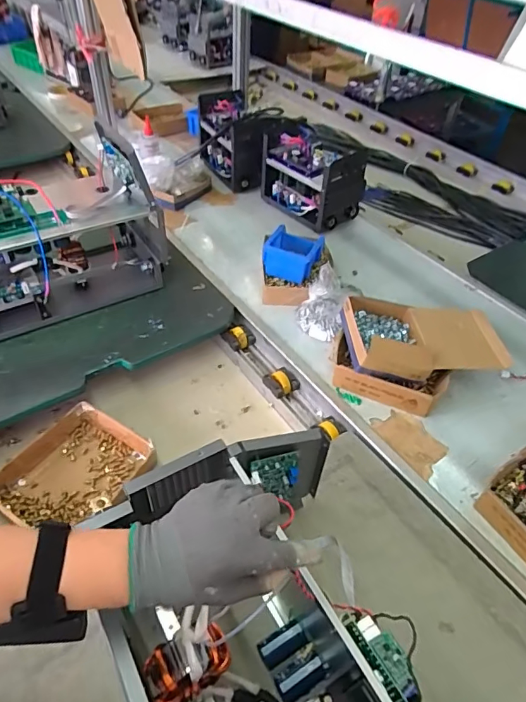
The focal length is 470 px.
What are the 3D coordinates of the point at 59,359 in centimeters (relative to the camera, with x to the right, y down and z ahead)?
(-38.3, 1.6, 88.1)

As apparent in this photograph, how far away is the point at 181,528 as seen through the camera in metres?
0.367

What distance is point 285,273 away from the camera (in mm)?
1029

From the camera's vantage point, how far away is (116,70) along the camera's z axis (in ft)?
6.489

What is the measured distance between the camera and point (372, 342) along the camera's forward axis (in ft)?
2.707

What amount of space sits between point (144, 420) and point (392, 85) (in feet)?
6.396

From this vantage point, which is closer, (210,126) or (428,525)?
(428,525)

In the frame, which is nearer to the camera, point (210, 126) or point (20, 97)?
point (210, 126)

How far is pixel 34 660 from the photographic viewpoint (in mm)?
560

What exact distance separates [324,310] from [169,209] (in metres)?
0.567

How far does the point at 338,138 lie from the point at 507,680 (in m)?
1.891

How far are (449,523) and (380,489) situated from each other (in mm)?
109

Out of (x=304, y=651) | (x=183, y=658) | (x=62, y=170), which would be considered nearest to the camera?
(x=183, y=658)

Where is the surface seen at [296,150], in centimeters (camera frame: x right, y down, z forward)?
(9.0, -53.2, 124.1)

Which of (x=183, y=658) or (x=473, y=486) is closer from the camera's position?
(x=183, y=658)

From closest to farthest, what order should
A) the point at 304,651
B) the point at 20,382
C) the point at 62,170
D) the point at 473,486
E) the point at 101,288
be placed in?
the point at 304,651 → the point at 473,486 → the point at 20,382 → the point at 101,288 → the point at 62,170

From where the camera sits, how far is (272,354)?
99.3cm

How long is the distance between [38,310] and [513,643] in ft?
3.119

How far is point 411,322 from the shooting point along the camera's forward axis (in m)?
0.928

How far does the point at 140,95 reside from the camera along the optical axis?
194.1 centimetres

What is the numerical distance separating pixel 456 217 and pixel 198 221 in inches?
33.44

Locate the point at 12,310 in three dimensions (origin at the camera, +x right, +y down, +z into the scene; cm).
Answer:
(-48.8, -7.8, 91.2)

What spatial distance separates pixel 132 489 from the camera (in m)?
0.496
